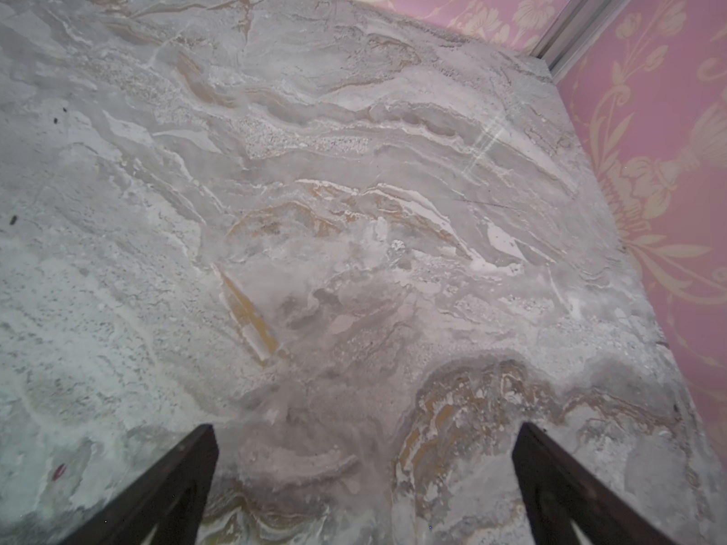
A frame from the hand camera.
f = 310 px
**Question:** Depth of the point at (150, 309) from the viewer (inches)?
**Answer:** Approx. 5.9 in

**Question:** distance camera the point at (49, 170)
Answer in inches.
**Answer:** Approx. 6.3 in

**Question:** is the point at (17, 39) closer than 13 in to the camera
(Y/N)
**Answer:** Y

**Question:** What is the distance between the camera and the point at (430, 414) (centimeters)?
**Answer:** Approx. 17.1 cm

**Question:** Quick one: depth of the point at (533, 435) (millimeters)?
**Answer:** Approx. 87 mm

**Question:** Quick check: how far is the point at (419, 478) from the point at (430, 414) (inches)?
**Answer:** Approx. 1.2 in

